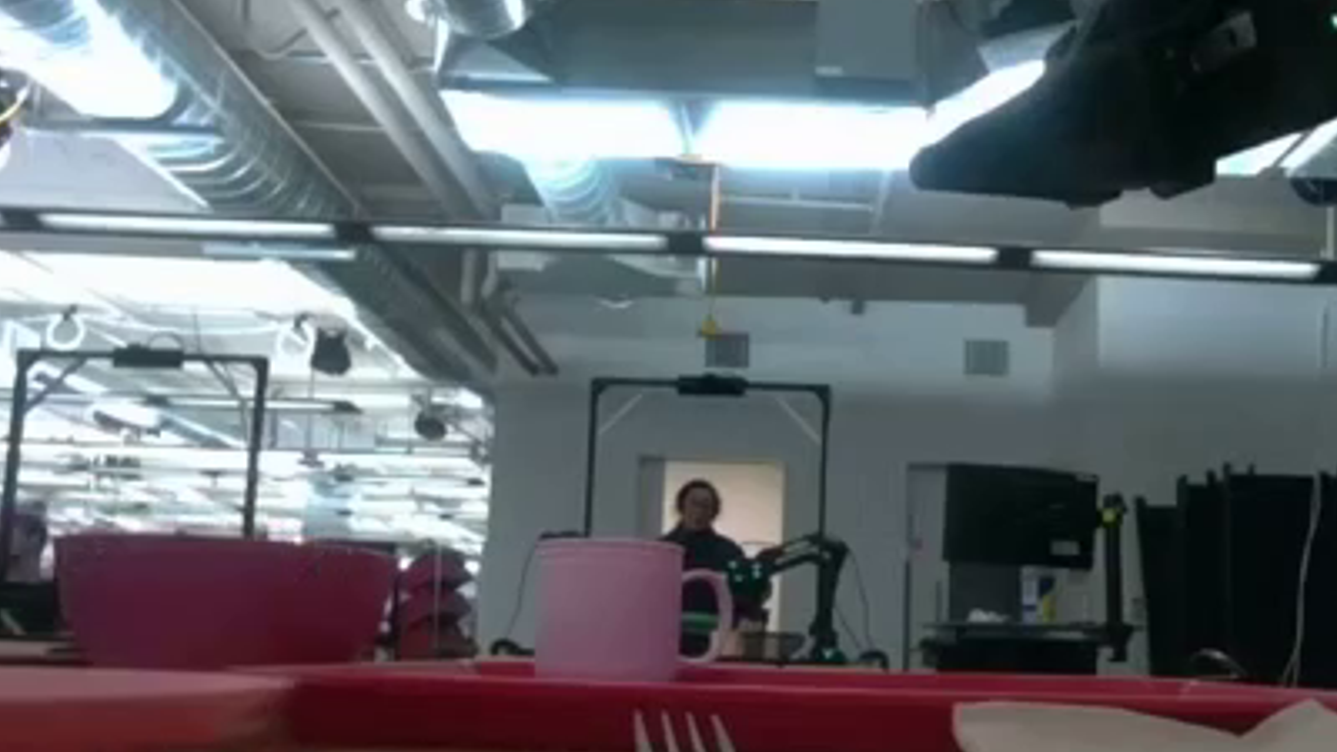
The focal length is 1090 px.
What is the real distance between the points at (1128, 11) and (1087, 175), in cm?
4.8
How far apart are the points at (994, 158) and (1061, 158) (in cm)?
2.1
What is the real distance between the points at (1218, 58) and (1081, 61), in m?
0.047
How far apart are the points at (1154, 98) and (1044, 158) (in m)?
0.037
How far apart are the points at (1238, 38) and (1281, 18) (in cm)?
1.1
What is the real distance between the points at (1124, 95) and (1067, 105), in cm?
1.9
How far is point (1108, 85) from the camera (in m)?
0.349
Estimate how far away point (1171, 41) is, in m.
0.327
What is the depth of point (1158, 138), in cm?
33.3
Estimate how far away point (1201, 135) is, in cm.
33.6
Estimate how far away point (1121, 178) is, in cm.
34.7
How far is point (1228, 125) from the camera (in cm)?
34.9
